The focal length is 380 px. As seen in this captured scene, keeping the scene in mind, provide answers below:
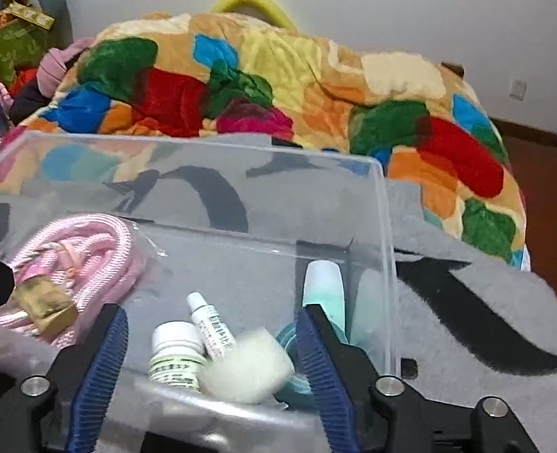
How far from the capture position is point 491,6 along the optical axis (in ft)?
4.05

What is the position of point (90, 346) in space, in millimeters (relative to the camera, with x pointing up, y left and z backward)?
(-32, 48, -86)

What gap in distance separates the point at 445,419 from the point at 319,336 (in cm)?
4.3

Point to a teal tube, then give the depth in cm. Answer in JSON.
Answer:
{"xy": [326, 288], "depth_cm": 21.7}

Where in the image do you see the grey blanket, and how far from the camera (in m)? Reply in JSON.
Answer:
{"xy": [489, 335], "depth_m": 0.208}

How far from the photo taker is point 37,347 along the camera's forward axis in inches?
4.39

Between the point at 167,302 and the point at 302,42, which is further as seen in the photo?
the point at 302,42

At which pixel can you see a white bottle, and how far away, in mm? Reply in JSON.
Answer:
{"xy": [177, 361], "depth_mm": 159}

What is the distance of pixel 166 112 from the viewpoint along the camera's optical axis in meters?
0.63

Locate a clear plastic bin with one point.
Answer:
[389, 279]

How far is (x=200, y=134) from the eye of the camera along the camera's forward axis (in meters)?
0.65

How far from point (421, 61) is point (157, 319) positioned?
74.5cm

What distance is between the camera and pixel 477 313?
0.727 feet

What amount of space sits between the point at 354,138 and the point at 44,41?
1494 mm

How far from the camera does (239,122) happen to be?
25.42 inches

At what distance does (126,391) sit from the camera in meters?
0.12

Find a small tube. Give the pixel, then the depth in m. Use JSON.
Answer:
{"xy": [210, 332], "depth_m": 0.186}

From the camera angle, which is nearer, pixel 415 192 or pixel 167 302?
pixel 167 302

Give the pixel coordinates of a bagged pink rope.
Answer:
[76, 249]

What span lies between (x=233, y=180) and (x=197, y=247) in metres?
0.06

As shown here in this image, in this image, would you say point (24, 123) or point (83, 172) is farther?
point (24, 123)

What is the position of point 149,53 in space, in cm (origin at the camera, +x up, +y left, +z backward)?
(31.8, 22.5, -60.4)

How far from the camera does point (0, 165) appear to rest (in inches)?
8.07
